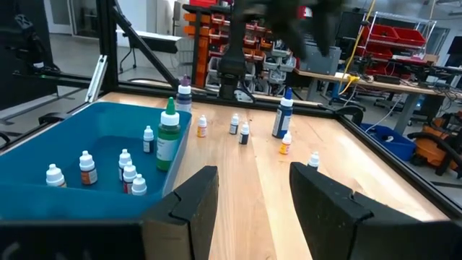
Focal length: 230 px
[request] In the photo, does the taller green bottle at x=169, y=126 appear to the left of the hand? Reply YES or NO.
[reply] YES
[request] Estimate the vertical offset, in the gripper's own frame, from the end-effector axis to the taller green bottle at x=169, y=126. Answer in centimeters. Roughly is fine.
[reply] It's 6 centimeters down.
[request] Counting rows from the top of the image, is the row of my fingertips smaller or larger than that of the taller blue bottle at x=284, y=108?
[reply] The row number is larger for the fingertips.
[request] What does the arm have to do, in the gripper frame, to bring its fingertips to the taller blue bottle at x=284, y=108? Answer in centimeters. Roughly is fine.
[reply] It's 11 centimeters right, 8 centimeters down and 42 centimeters forward in the gripper's frame.
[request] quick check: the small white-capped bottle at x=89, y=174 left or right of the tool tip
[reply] The answer is left.
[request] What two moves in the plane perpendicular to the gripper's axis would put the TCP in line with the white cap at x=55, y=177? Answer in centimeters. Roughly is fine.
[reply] In the gripper's own frame, pointing the fingers straight at the white cap at x=55, y=177 calls for a shift of 22 centimeters left and 9 centimeters down.
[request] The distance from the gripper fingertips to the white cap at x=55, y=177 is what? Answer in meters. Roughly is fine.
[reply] 0.27 meters, roughly.
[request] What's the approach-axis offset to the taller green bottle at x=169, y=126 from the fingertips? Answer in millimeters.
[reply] 229 millimeters.
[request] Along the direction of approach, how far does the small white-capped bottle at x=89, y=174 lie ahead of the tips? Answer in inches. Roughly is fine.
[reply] Still 7 inches.
